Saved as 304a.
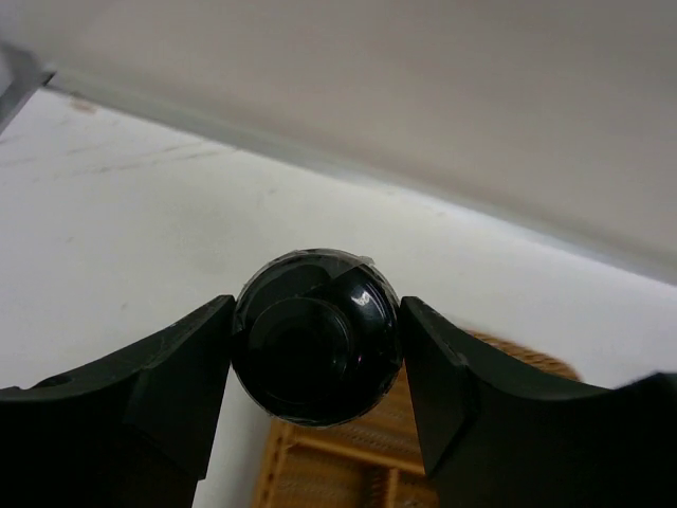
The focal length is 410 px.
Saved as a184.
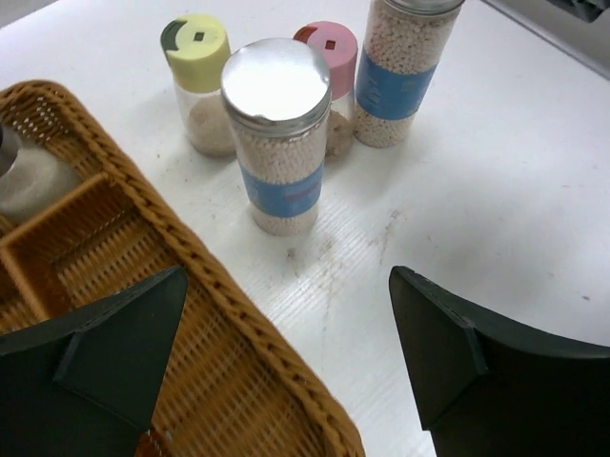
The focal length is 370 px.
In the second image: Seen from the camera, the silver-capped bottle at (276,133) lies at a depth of 191 mm.
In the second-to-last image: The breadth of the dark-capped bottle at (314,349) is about 55 mm.
